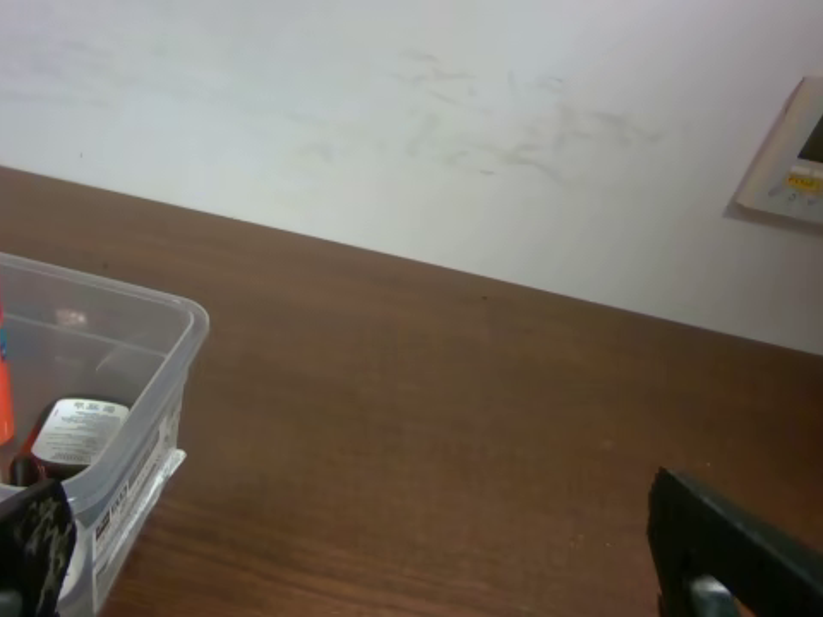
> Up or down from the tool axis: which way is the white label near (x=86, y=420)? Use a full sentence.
In the gripper's own frame, pointing straight at the white label near (x=86, y=420) requires the gripper to move down.
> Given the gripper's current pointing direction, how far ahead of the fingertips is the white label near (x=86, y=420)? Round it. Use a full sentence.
Moving straight along its axis, the tool tip reaches the level of the white label near (x=86, y=420) after 0.15 metres.
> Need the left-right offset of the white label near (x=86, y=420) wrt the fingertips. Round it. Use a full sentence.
Seen from the wrist camera, the white label near (x=86, y=420) is offset from the fingertips by 0.12 metres left.
